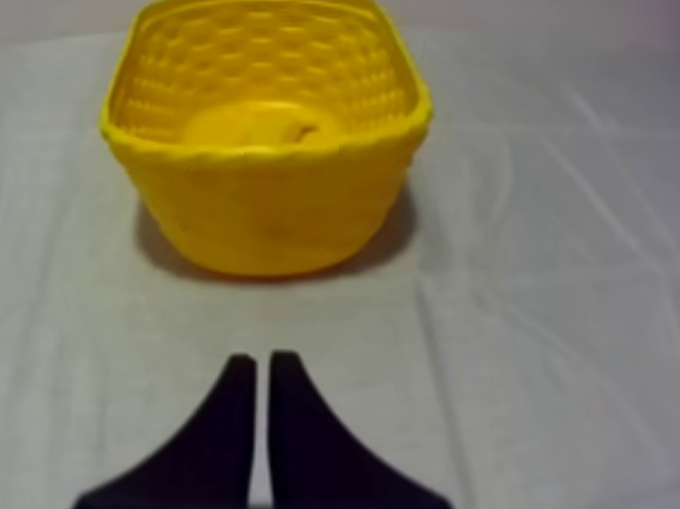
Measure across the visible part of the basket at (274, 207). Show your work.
True span ≈ 16.6 cm
Edge pixels: (100, 130), (427, 130)
Span in pixels = 427 - 100 = 327 px
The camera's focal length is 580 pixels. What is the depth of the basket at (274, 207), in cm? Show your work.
Distance from the camera = focal length × true span / span in pixels = 580 × 16.6 / 327 = 29.4 cm
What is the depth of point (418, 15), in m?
0.583
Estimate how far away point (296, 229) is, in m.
0.308
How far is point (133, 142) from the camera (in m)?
0.269
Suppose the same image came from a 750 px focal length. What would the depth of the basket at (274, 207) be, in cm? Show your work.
Distance from the camera = focal length × true span / span in pixels = 750 × 16.6 / 327 = 38.1 cm
